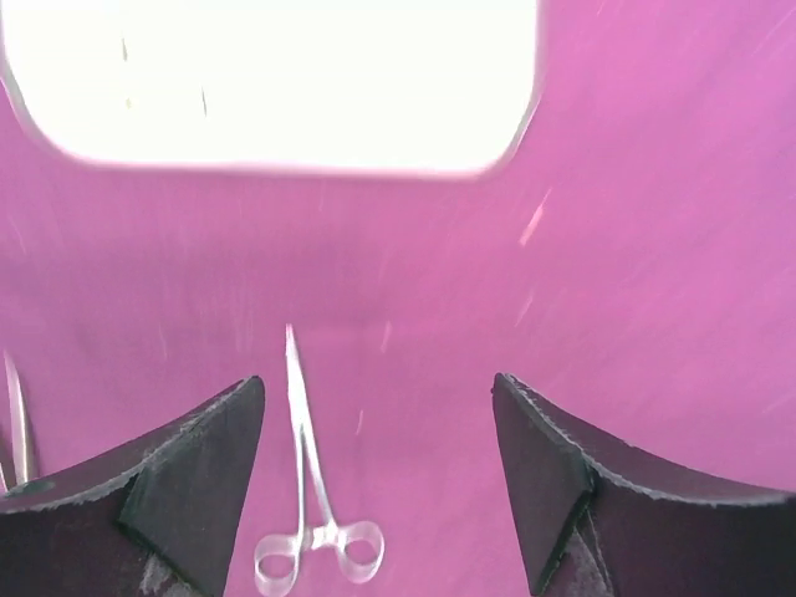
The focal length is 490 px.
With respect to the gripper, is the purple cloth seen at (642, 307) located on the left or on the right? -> Right, judging by the image.
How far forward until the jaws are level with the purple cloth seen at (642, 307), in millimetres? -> The purple cloth seen at (642, 307) is 107 millimetres ahead.
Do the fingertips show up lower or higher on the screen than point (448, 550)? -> The fingertips are higher in the photo.
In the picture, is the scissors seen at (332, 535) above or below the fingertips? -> The scissors seen at (332, 535) appears below the fingertips in the picture.
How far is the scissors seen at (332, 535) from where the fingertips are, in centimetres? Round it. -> 16 centimetres from the fingertips.
